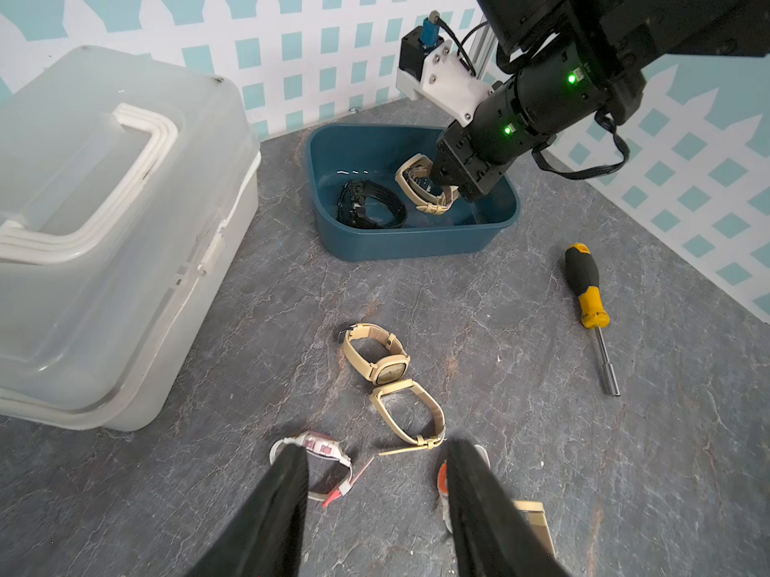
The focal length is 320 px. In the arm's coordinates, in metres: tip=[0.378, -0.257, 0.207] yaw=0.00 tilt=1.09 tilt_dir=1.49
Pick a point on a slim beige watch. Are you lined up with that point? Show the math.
Slim beige watch: pixel (421, 443)
Where the gripper would land if lowered vertically: (332, 499)
Gap right in the image ≈ 0.071 m
Gap up in the image ≈ 0.037 m
Image right, in the arm's axes = (cos(yaw), sin(yaw)) = (cos(0.00), sin(0.00)) = (1.000, 0.000)
Image up, in the arm's axes = (-sin(yaw), cos(yaw)) = (0.000, 1.000)
Move = gap right × image right + gap up × image up = 0.071 × (1.000, 0.000) + 0.037 × (0.000, 1.000) = (0.071, 0.037) m
New position = tip + move = (0.378, -0.257) + (0.071, 0.037) = (0.449, -0.220) m
Length of the move = √(0.071² + 0.037²) = 0.080 m
Lined up (within 0.02 m)? 0.080 ≥ 0.02, so no
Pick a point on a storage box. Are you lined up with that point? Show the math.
Storage box: pixel (81, 211)
Where the gripper would land if lowered vertically: (332, 499)
Gap right in the image ≈ -0.172 m
Gap up in the image ≈ 0.132 m
Image right, in the arm's axes = (cos(yaw), sin(yaw)) = (cos(0.00), sin(0.00)) = (1.000, 0.000)
Image up, in the arm's axes = (-sin(yaw), cos(yaw)) = (0.000, 1.000)
Move = gap right × image right + gap up × image up = -0.172 × (1.000, 0.000) + 0.132 × (0.000, 1.000) = (-0.172, 0.132) m
New position = tip + move = (0.378, -0.257) + (-0.172, 0.132) = (0.206, -0.125) m
Length of the move = √((-0.172)² + 0.132²) = 0.217 m
Lined up (within 0.02 m)? 0.217 ≥ 0.02, so no
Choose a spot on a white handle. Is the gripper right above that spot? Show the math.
White handle: pixel (19, 245)
Where the gripper would land if lowered vertically: (332, 499)
Gap right in the image ≈ -0.187 m
Gap up in the image ≈ 0.102 m
Image right, in the arm's axes = (cos(yaw), sin(yaw)) = (cos(0.00), sin(0.00)) = (1.000, 0.000)
Image up, in the arm's axes = (-sin(yaw), cos(yaw)) = (0.000, 1.000)
Move = gap right × image right + gap up × image up = -0.187 × (1.000, 0.000) + 0.102 × (0.000, 1.000) = (-0.187, 0.102) m
New position = tip + move = (0.378, -0.257) + (-0.187, 0.102) = (0.191, -0.155) m
Length of the move = √((-0.187)² + 0.102²) = 0.213 m
Lined up (within 0.02 m)? 0.213 ≥ 0.02, so no
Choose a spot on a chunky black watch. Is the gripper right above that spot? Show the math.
Chunky black watch: pixel (360, 189)
Where the gripper would land if lowered vertically: (332, 499)
Gap right in the image ≈ 0.008 m
Gap up in the image ≈ 0.280 m
Image right, in the arm's axes = (cos(yaw), sin(yaw)) = (cos(0.00), sin(0.00)) = (1.000, 0.000)
Image up, in the arm's axes = (-sin(yaw), cos(yaw)) = (0.000, 1.000)
Move = gap right × image right + gap up × image up = 0.008 × (1.000, 0.000) + 0.280 × (0.000, 1.000) = (0.008, 0.280) m
New position = tip + move = (0.378, -0.257) + (0.008, 0.280) = (0.386, 0.023) m
Length of the move = √(0.008² + 0.280²) = 0.280 m
Lined up (within 0.02 m)? 0.280 ≥ 0.02, so no
